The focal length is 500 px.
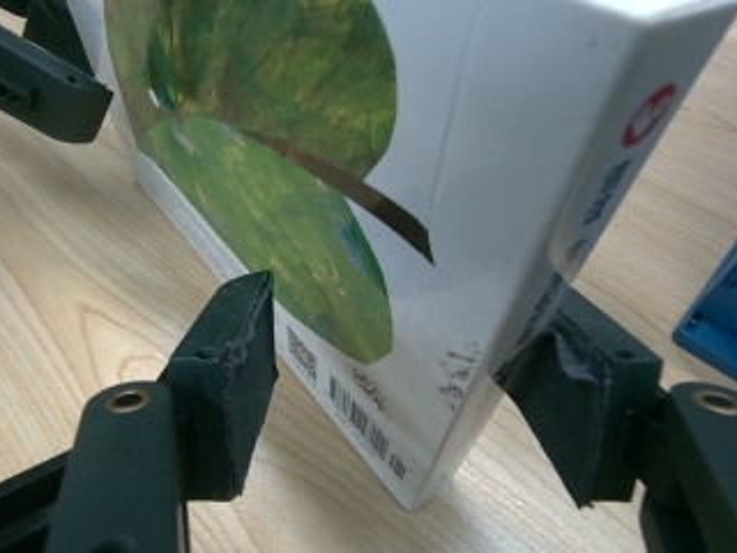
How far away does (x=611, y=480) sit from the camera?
7.4cm

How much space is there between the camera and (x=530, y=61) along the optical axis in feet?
0.144

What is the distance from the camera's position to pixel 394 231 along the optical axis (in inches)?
2.73

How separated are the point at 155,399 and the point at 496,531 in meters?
0.108

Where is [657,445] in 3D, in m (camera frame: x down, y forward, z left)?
(0.023, 0.068, -0.039)

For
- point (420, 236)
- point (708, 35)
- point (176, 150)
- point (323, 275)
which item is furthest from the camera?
point (176, 150)

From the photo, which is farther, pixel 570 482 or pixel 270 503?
pixel 270 503

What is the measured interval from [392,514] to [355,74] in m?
0.116

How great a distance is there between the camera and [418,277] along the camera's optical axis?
0.230ft

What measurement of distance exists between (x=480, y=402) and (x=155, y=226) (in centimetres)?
16.4

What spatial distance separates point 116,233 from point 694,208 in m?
0.243

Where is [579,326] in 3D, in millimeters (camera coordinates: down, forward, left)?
(8, 77, -32)

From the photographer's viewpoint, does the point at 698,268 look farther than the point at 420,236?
Yes

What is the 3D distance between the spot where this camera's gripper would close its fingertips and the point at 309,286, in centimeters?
2.1

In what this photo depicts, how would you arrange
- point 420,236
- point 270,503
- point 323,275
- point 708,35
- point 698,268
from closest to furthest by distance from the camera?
1. point 708,35
2. point 420,236
3. point 323,275
4. point 270,503
5. point 698,268

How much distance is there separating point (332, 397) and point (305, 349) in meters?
0.020

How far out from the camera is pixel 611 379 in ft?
0.227

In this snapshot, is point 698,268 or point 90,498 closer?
point 90,498

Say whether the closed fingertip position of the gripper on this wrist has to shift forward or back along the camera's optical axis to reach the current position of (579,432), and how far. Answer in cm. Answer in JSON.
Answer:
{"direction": "back", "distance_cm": 3.9}

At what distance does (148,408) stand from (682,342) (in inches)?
6.88

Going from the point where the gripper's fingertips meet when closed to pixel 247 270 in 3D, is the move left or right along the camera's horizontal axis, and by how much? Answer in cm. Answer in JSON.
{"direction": "left", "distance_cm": 4.1}

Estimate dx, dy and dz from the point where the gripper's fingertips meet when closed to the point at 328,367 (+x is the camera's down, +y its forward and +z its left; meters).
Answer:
(0.017, 0.016, 0.015)

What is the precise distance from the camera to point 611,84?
0.132 ft

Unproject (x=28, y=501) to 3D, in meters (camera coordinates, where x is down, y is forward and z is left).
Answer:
(0.027, 0.059, 0.041)

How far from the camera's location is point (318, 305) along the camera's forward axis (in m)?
0.100

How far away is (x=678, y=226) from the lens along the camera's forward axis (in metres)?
0.213

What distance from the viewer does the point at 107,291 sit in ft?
0.582
